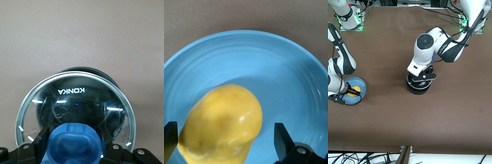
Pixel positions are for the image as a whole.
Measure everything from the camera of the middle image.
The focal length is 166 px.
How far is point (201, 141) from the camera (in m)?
0.138
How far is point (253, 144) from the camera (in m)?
0.193
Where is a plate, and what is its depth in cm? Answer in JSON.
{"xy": [271, 69], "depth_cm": 17.6}
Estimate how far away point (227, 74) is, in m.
0.174
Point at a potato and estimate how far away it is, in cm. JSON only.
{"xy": [222, 125], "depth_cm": 13.8}
